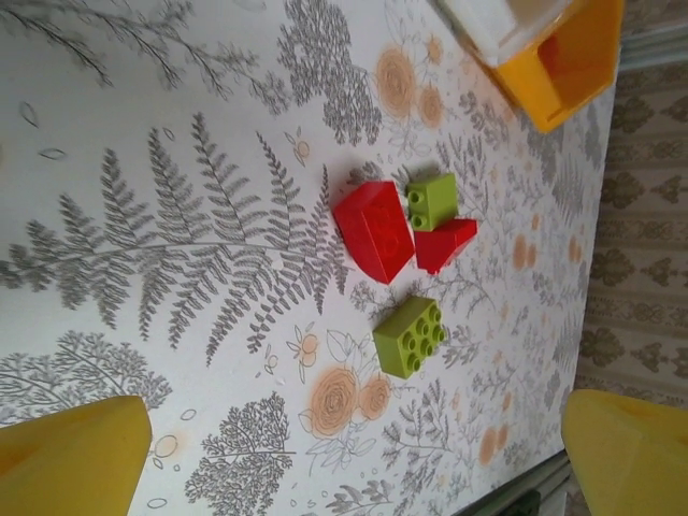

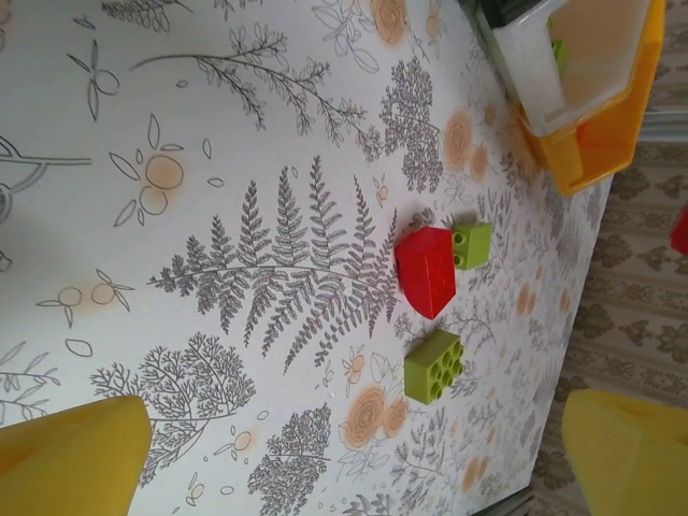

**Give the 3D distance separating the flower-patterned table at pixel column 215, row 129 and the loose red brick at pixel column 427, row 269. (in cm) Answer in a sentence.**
The loose red brick at pixel column 427, row 269 lies at a distance from the flower-patterned table at pixel column 215, row 129 of about 14.0 centimeters.

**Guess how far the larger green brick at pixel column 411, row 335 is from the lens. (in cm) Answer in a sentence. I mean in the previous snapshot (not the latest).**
The z-distance from the camera to the larger green brick at pixel column 411, row 335 is 25.5 centimeters.

